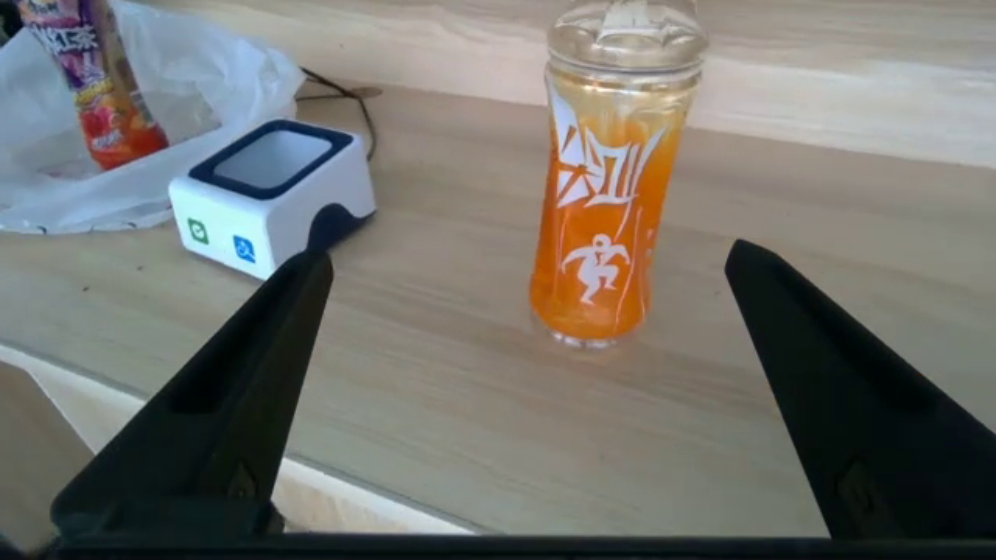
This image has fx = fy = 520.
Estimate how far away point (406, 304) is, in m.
0.345
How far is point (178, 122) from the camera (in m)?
0.579
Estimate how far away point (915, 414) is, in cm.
7.3
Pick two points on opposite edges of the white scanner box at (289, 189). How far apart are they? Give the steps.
Real size ≈ 14.8 cm
Opposite edges: (182, 242), (365, 152)
Size in the image = sqrt((365 - 182)^2 + (242 - 152)^2) = 204 px
